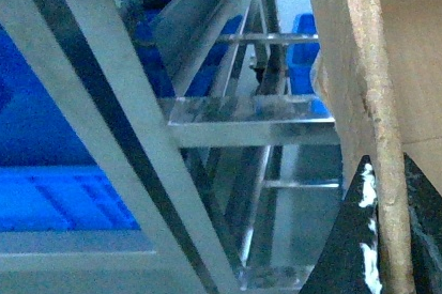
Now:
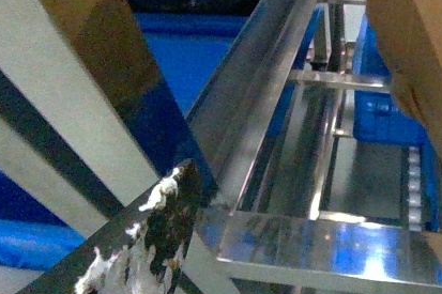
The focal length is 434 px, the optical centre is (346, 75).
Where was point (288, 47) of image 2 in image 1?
[221, 16]
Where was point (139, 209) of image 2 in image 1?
on the gripper
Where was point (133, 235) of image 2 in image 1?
on the gripper
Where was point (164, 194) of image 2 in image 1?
on the gripper
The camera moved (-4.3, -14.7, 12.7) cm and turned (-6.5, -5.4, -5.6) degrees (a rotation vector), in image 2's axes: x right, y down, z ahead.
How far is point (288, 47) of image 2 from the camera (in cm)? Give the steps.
Match in image 1: (221, 16)
Lens distortion: small
Without the rotation = (221, 16) rotated by (6.5, 5.4, 5.6) degrees = (271, -43)
Shift in y = -43 − 47 = -90 px
Pixels from centre = -43 − 75 = -118 px
Depth = (focal length × move down − pixels from centre × move ahead) / shift = (434 × (-14.7) − (-118) × 12.7) / (-90) = (-6379.8 − (-1498.6)) / (-90) = -4881.2 / (-90) = 54.2 cm
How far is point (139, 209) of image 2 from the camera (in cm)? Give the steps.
Match in image 1: it moves with the camera, so can't triangulate
Estimated depth ≈ 7.9 cm
